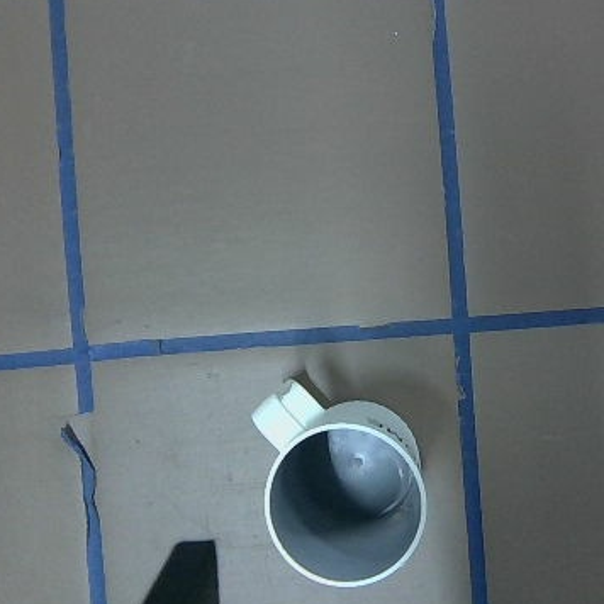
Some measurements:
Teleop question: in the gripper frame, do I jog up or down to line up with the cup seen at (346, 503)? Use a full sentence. To aim directly at the cup seen at (346, 503), the end effector must shift, in its own frame, down.
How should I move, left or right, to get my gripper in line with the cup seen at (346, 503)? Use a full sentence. In this image, the cup seen at (346, 503) sits on the gripper's left.
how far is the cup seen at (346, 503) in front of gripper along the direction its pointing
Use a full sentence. The remaining forward travel before the fingers are even with the cup seen at (346, 503) is 32.3 centimeters.
